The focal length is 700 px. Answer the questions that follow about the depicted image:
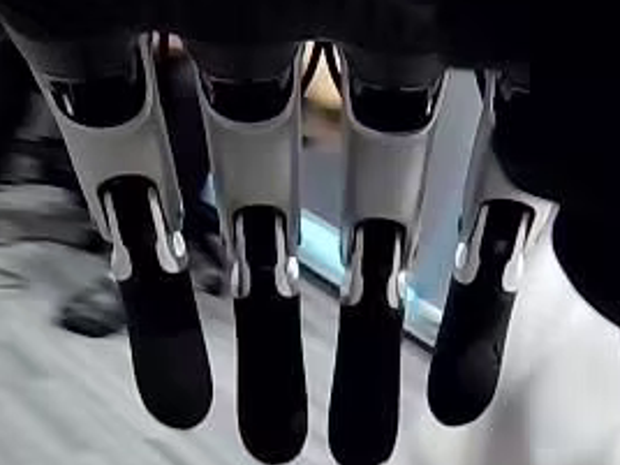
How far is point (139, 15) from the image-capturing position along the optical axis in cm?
8.1

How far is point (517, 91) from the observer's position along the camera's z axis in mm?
65

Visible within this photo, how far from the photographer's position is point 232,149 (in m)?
0.133

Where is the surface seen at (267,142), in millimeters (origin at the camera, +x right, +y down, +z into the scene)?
(-7, -16, 132)

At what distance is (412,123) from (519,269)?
0.110 feet

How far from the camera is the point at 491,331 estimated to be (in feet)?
0.437

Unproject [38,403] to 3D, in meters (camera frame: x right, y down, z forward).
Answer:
(-0.390, 0.250, 1.046)

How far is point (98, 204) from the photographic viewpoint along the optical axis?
0.138 meters

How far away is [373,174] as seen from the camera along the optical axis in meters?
0.136

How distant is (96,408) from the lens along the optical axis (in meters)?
1.073

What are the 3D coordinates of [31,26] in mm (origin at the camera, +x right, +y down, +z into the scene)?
(-31, -22, 90)

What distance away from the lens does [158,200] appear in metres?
0.138

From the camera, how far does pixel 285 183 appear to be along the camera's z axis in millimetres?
138
